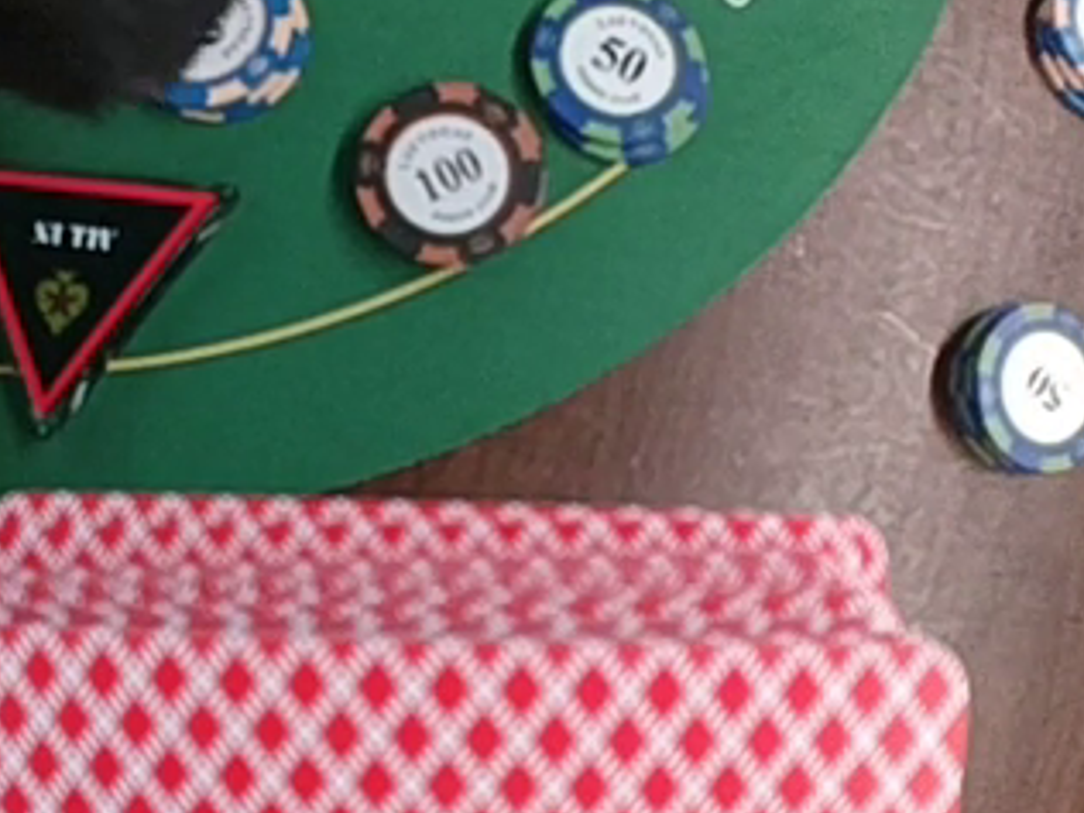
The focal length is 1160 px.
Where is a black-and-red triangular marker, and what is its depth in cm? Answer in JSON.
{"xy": [84, 262], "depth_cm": 24.0}
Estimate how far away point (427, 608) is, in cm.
6.7
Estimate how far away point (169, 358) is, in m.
0.251
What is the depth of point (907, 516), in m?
0.254
